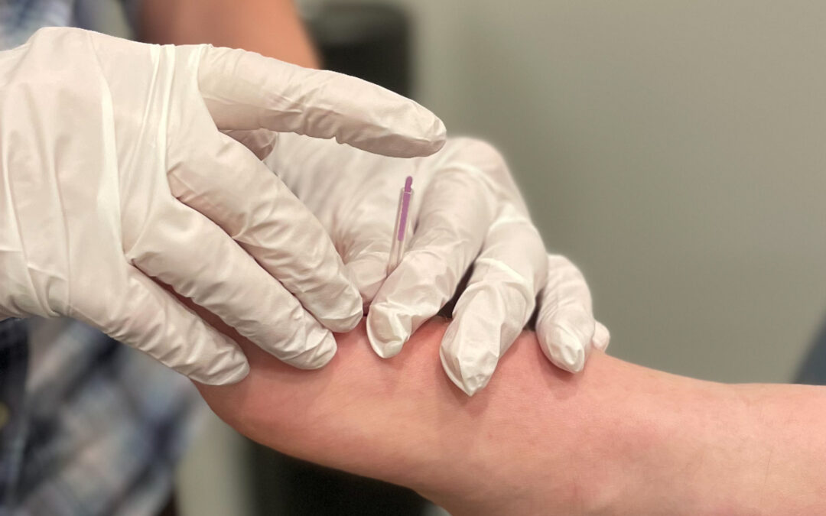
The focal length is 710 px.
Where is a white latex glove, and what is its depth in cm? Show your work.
Pixel: (442, 253)
Endpoints: (258, 131), (588, 352)
Apparent size = sqrt((588 - 258)**2 + (352 - 131)**2) = 397 px
Physical size ~ 12.5 cm
Distance from the camera = focal length * physical size / apparent size = 710 * 12.5 / 397 = 22.4 cm
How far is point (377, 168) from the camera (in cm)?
24.3
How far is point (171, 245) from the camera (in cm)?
15.9
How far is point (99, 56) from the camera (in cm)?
16.3
